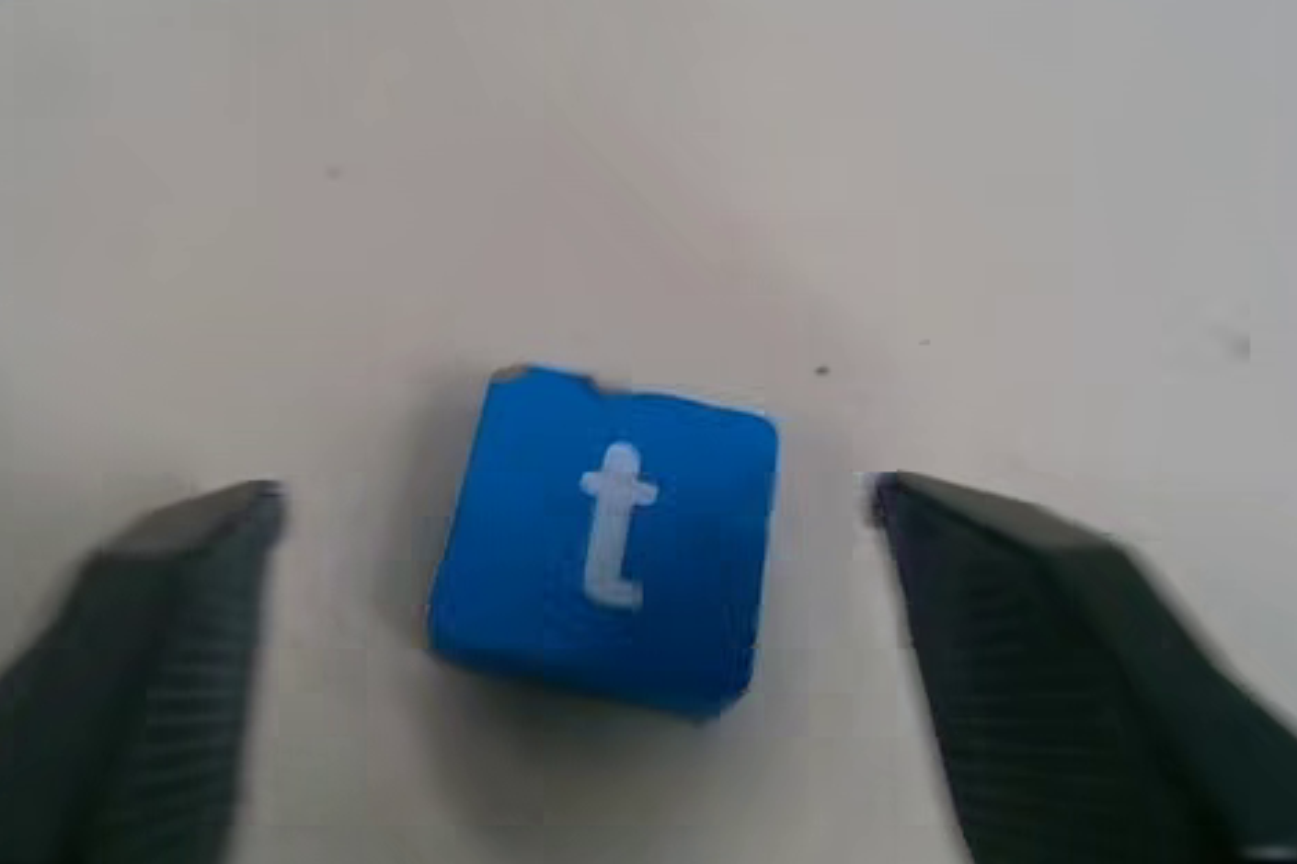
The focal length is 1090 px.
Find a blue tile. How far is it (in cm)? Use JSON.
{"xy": [602, 572], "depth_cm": 10.6}
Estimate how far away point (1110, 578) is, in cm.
7.2
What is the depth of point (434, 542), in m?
0.12
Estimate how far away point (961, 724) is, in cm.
8.6
